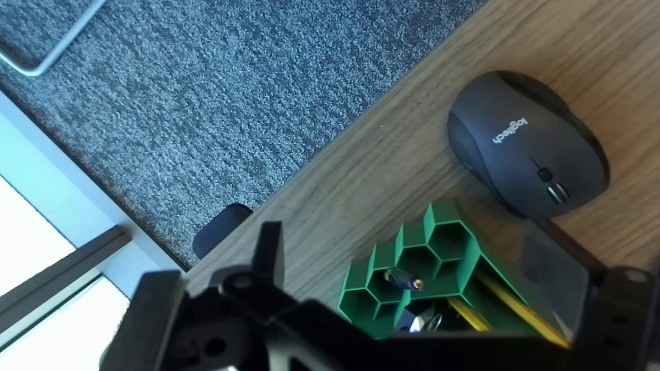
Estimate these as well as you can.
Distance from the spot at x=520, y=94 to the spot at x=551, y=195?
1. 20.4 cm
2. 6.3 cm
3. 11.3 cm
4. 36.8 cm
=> 2
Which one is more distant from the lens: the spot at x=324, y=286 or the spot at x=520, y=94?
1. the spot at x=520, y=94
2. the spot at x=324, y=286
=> 2
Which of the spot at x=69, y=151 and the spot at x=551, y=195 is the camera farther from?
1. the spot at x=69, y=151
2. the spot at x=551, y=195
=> 1
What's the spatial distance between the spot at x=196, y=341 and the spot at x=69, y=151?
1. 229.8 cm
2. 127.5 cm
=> 2
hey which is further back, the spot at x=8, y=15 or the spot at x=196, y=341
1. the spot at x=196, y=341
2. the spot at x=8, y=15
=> 2
